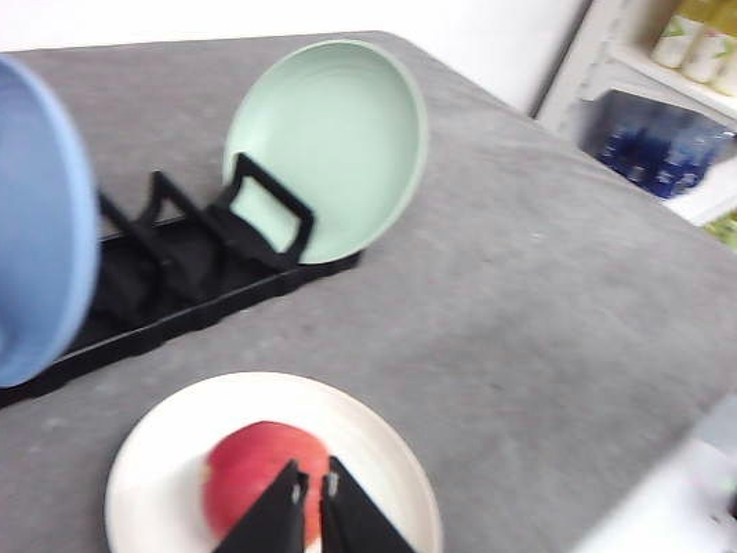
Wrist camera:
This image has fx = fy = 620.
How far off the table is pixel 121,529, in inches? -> 0.7 inches
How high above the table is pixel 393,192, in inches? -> 4.0 inches
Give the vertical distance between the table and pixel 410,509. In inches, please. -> 0.7 inches
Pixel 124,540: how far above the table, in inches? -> 0.7 inches
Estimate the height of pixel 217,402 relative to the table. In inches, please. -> 0.7 inches
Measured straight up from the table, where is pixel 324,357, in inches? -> 0.0 inches
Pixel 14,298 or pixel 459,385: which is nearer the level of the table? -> Pixel 459,385
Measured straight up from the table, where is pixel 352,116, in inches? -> 4.7 inches
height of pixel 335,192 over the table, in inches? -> 2.7 inches
